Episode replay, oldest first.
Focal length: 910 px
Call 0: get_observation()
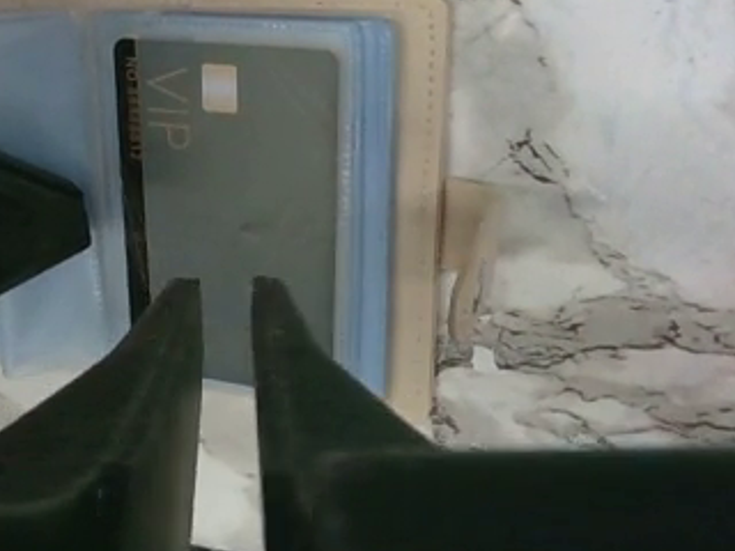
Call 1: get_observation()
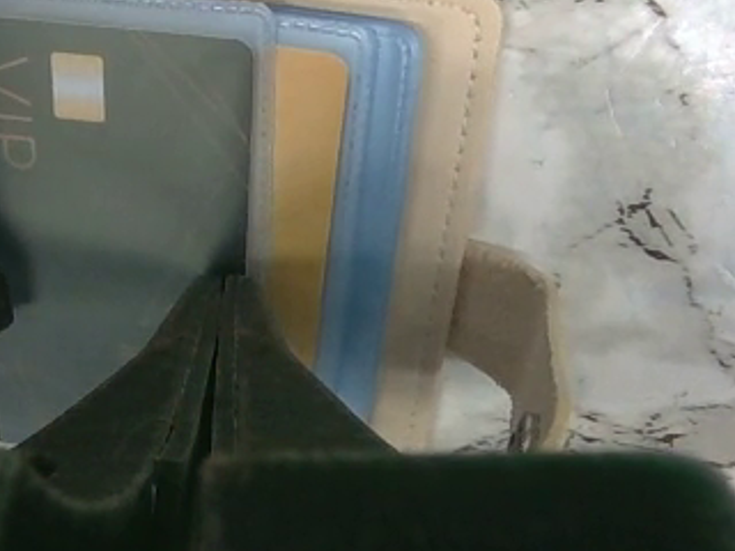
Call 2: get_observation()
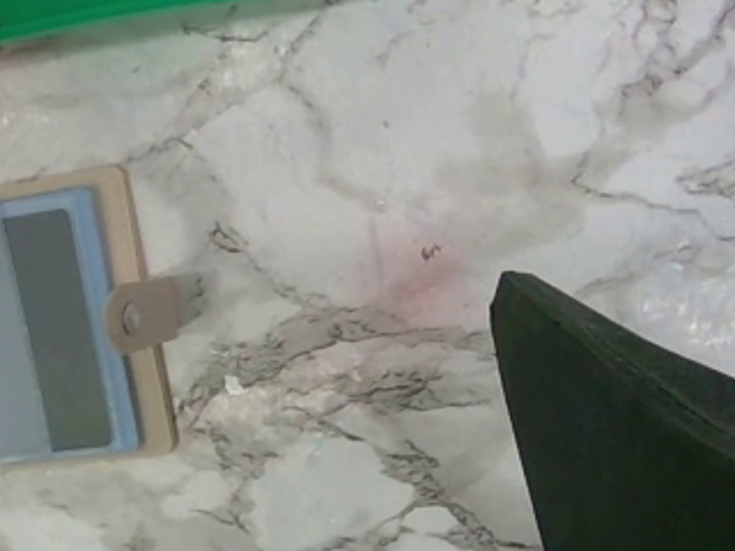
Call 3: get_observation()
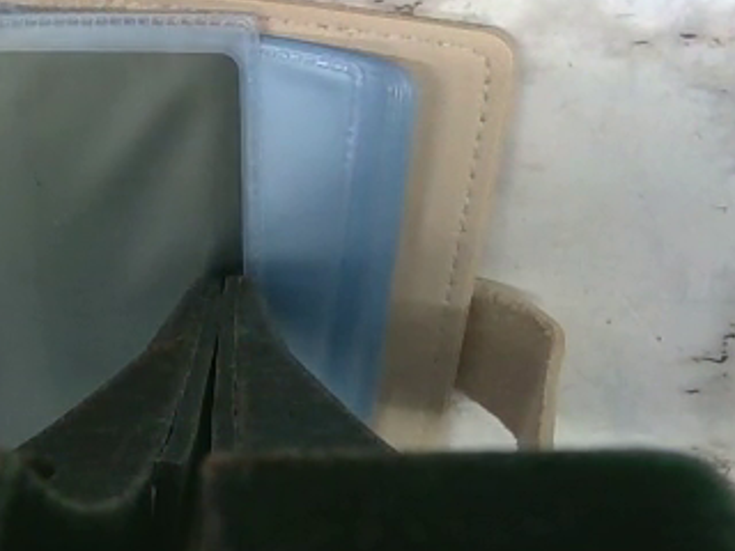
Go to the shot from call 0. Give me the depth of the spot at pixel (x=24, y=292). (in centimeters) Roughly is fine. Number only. 24
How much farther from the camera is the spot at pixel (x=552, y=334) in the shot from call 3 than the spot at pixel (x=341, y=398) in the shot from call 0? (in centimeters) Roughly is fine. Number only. 5
